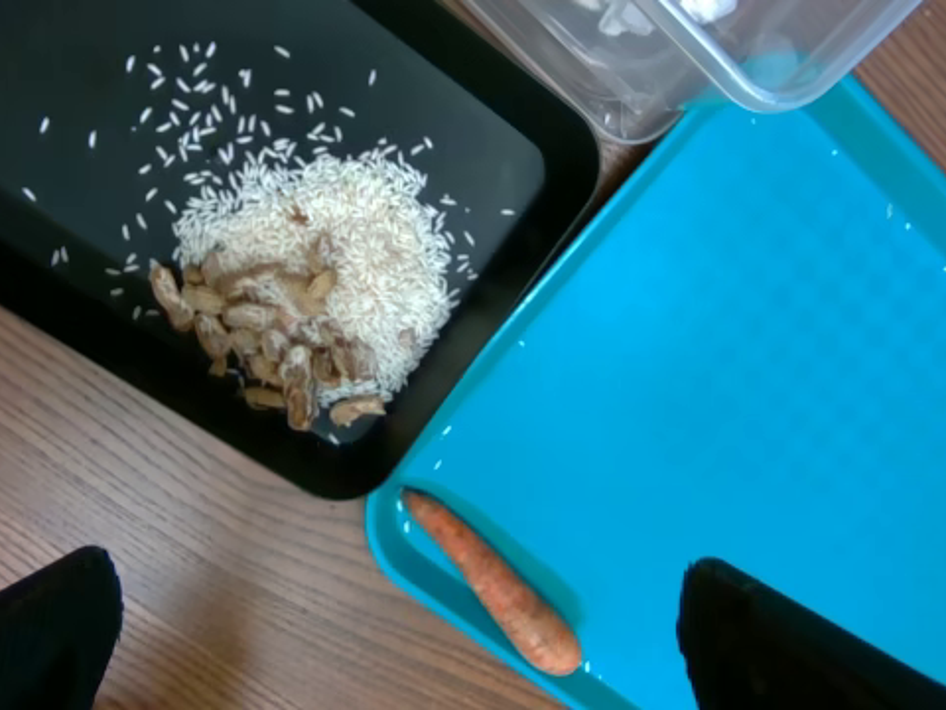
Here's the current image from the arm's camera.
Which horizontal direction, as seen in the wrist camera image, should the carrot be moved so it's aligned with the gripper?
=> Left.
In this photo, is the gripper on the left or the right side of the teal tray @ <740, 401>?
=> Left.
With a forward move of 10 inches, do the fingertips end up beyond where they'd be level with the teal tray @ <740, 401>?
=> Yep.
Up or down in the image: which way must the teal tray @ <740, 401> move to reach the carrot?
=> Down.
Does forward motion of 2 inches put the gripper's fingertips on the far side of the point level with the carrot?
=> Nope.
